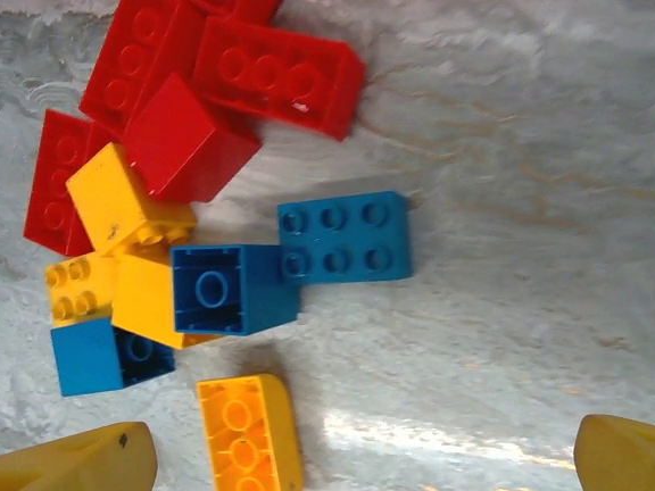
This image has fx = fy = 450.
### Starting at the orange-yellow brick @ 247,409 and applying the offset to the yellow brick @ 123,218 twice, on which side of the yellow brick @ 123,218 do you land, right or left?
left

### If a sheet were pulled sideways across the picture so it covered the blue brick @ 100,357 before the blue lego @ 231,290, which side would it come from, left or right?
left

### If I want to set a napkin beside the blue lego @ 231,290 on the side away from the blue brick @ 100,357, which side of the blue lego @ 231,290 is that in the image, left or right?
right

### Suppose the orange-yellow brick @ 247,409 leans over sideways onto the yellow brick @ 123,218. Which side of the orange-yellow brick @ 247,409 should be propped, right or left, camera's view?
left

